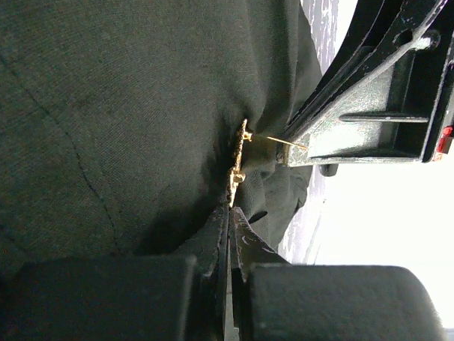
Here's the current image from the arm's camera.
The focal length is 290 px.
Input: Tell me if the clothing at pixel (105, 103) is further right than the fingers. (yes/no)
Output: No
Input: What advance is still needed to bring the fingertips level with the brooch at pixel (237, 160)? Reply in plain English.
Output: Depth-wise, along the approach, the brooch at pixel (237, 160) lies in front of the fingers by 0.8 in.
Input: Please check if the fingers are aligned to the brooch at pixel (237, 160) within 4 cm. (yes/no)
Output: Yes
